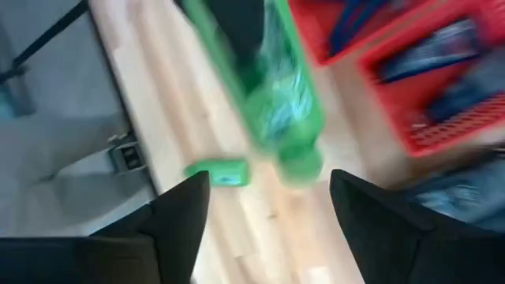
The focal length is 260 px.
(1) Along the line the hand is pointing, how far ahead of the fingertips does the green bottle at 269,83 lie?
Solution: Looks like 12 millimetres.
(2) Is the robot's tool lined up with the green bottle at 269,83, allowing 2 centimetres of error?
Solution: No
